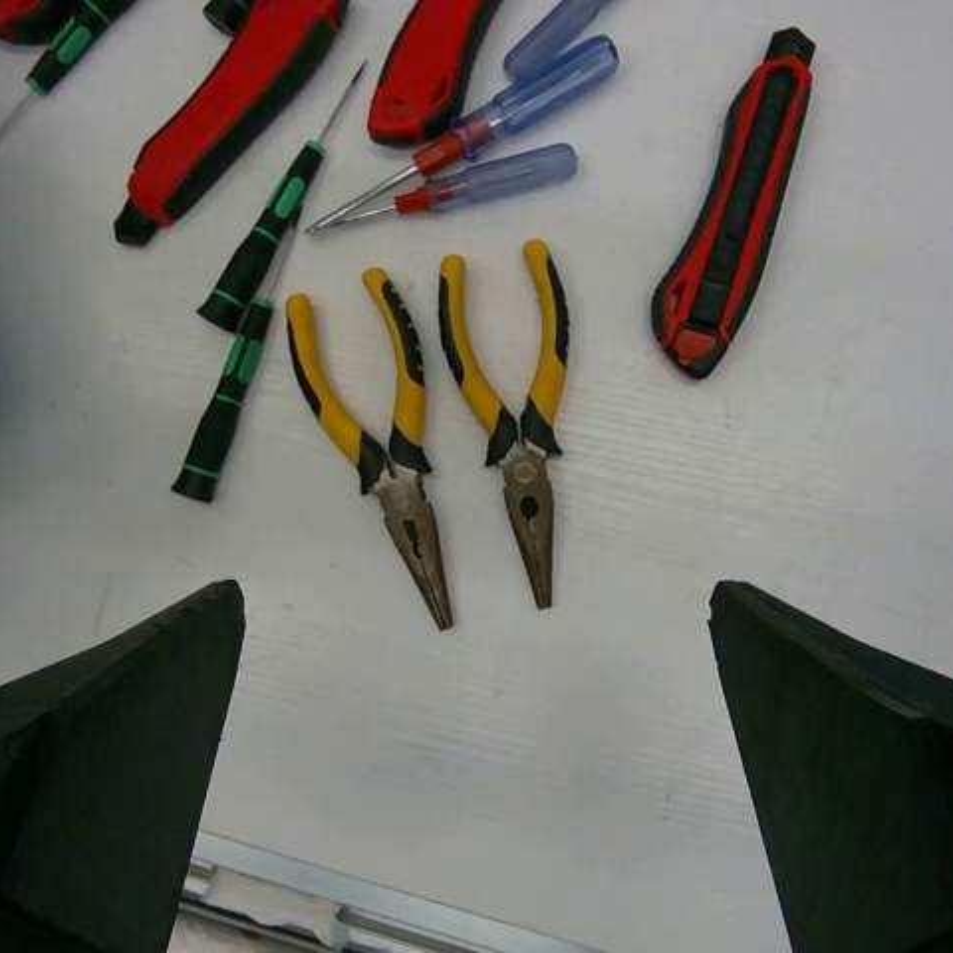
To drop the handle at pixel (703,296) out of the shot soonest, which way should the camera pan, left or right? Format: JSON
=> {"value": "left"}
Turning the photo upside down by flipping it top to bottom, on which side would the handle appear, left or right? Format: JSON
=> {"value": "right"}
